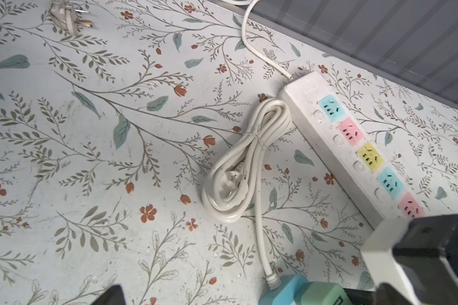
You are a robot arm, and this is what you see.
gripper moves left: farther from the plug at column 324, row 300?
Yes.
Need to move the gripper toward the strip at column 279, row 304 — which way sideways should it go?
right
